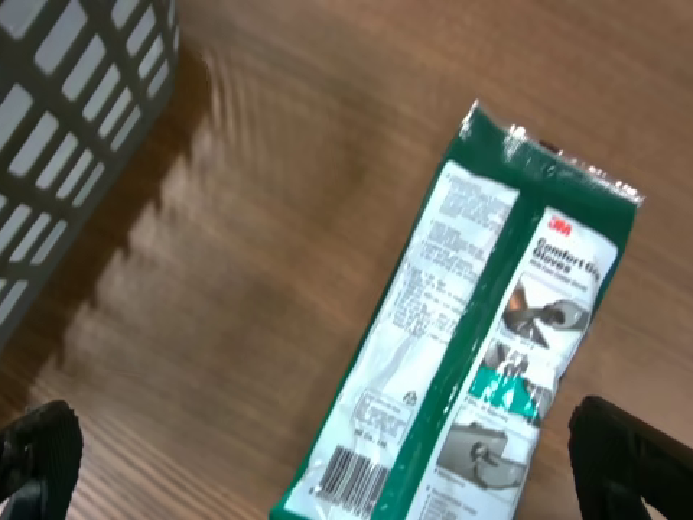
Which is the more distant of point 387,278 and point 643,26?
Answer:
point 643,26
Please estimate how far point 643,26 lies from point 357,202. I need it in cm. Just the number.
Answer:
26.3
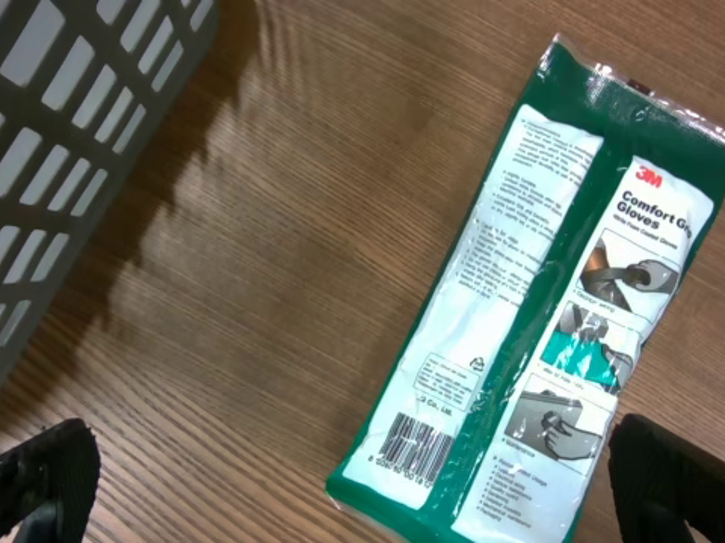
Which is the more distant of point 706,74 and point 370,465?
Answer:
point 706,74
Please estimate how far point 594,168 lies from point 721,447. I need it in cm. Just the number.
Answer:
18.5
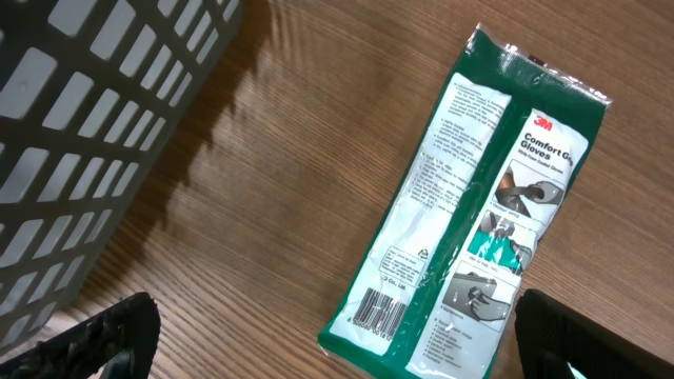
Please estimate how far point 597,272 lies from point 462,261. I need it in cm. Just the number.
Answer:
12.6
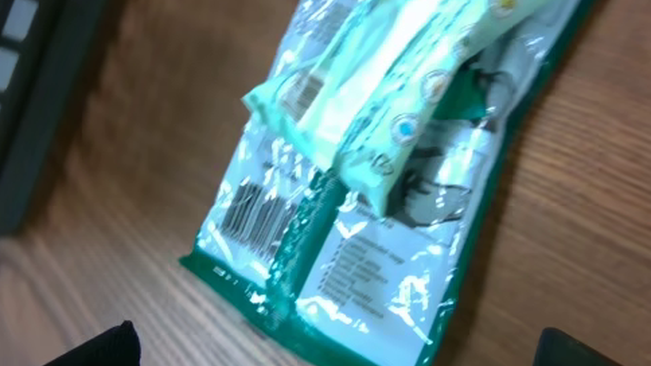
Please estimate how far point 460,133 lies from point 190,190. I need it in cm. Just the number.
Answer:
16.6
